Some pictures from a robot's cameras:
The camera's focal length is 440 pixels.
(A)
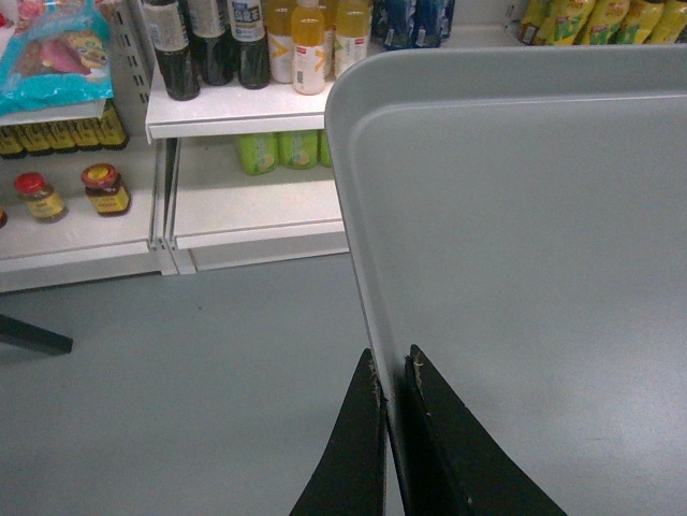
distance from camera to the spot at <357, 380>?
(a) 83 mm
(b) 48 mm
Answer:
(a) 83 mm
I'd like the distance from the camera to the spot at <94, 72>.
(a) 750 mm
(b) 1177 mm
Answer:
(a) 750 mm
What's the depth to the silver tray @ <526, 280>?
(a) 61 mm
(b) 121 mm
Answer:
(b) 121 mm
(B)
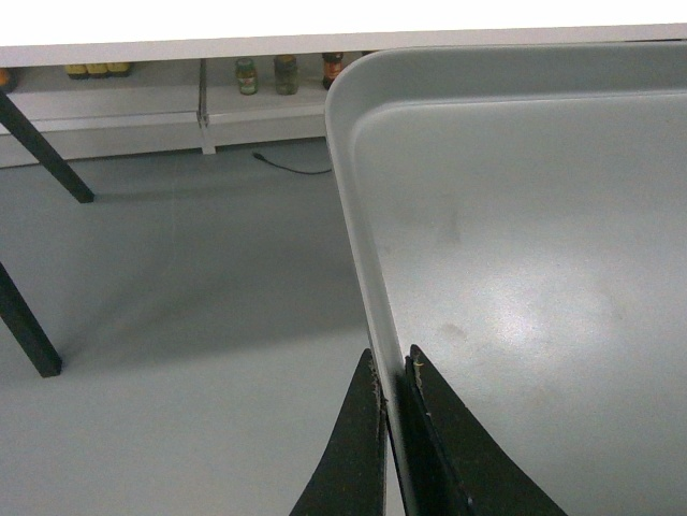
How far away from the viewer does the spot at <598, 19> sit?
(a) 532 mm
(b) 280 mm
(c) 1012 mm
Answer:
(a) 532 mm
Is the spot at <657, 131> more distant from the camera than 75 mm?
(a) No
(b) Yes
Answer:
(b) Yes
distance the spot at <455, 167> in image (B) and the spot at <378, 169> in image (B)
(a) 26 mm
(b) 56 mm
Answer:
(a) 26 mm
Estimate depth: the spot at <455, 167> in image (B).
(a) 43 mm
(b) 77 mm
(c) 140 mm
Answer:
(c) 140 mm
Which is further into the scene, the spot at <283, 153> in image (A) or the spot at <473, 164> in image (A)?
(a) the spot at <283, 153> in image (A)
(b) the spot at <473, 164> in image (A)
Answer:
(a) the spot at <283, 153> in image (A)
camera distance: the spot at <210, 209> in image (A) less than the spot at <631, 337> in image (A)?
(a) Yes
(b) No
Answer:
(b) No
